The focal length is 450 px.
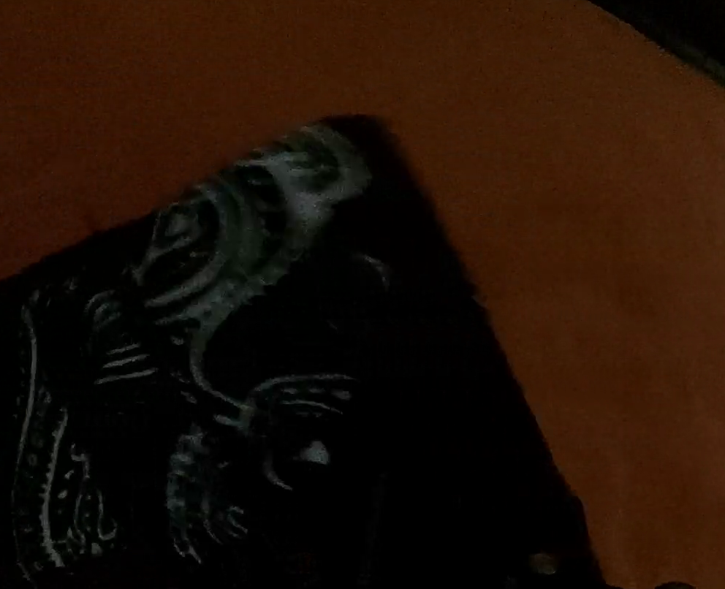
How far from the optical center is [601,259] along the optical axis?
17.0 centimetres

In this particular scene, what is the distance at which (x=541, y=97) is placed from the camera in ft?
0.602

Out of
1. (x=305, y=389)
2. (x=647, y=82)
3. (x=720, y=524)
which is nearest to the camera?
(x=305, y=389)

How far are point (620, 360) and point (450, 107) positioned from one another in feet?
0.401

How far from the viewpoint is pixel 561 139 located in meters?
0.180

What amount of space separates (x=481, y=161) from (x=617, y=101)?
122 mm

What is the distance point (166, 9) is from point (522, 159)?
15.4 centimetres

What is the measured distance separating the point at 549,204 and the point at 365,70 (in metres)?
0.088

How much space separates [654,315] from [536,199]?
0.080 metres

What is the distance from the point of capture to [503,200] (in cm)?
15.9

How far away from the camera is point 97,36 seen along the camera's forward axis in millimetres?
127

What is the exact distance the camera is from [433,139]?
6.13 inches

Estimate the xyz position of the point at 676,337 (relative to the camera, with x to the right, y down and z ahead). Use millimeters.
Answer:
(149, 16, 178)

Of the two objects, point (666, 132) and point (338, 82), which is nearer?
point (338, 82)

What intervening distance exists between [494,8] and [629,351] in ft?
0.595

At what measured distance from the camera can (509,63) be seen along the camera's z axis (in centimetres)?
18.2

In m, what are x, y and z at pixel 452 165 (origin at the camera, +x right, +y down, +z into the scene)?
(0.031, -0.047, 0.155)

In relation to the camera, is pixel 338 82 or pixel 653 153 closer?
pixel 338 82

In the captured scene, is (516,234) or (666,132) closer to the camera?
(516,234)

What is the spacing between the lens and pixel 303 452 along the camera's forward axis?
115 millimetres

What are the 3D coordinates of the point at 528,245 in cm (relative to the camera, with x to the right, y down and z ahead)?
(6.0, -1.9, 15.8)

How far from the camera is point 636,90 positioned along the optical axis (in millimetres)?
220

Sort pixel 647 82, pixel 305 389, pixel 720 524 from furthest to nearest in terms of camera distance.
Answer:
pixel 647 82, pixel 720 524, pixel 305 389
